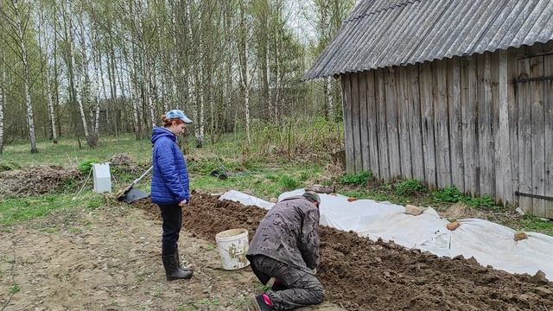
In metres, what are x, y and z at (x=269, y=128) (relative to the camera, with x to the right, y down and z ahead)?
(-0.24, -0.87, 13.66)

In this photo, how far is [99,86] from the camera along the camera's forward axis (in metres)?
27.6

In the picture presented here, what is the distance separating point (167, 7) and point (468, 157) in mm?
13393

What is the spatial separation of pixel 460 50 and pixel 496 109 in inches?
40.9

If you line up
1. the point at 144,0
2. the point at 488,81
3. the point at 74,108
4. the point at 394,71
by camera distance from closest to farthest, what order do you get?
the point at 488,81 → the point at 394,71 → the point at 144,0 → the point at 74,108

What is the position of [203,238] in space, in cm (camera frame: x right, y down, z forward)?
(-105, 118, 610)

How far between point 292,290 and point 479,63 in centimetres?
488

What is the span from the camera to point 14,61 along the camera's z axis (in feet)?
84.5

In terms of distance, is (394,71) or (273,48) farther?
(273,48)

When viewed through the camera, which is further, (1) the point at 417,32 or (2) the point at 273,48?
(2) the point at 273,48

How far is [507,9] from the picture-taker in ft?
20.8

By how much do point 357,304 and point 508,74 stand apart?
435cm

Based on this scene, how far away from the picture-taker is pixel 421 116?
7.66 m

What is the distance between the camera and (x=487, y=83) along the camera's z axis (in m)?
6.45

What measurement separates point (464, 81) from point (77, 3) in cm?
2090

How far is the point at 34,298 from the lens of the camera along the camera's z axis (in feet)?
14.7

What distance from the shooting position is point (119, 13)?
65.9ft

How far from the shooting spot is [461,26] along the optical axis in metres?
6.79

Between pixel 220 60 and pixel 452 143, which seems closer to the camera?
pixel 452 143

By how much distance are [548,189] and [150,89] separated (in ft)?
52.2

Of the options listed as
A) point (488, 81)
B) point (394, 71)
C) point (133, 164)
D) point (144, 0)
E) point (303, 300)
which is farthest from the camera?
point (144, 0)

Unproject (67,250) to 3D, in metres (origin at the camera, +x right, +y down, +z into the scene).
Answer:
(-2.93, 1.33, 5.99)

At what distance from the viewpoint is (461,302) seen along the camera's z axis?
3516 millimetres
